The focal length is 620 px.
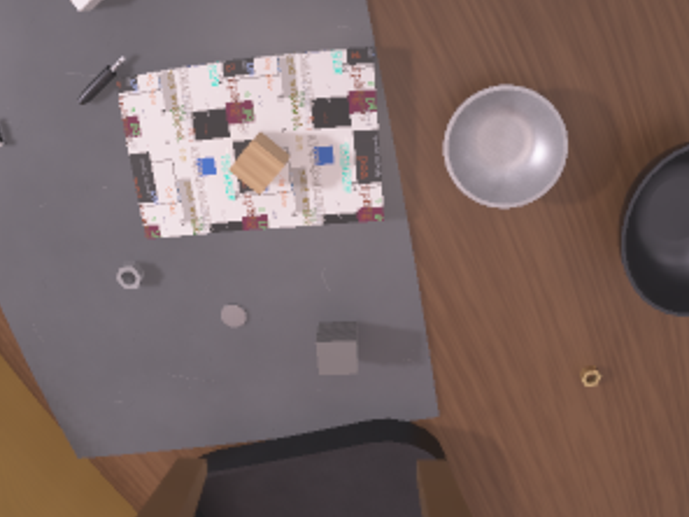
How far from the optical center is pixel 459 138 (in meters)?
0.42

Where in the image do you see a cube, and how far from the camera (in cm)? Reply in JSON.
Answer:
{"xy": [259, 164], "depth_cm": 39.9}

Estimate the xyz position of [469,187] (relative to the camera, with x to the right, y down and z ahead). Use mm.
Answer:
(86, -50, 420)

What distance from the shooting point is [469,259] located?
1.528 ft

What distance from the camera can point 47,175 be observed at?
0.45m

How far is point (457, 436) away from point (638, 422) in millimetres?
177

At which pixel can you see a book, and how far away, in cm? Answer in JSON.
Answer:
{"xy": [238, 105], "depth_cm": 41.1}

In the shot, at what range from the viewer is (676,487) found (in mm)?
557

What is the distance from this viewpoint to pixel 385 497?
1.848ft

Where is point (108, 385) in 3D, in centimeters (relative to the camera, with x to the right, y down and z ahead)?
(-21.6, 11.2, 52.7)

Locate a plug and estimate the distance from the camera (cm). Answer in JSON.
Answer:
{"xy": [98, 82], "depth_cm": 40.8}

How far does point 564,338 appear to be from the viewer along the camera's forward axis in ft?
1.61

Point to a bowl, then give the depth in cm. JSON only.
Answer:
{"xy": [506, 145], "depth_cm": 42.5}

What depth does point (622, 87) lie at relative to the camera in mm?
405

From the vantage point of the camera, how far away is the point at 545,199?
1.453ft

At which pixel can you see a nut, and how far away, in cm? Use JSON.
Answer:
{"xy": [126, 280], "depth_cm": 47.6}
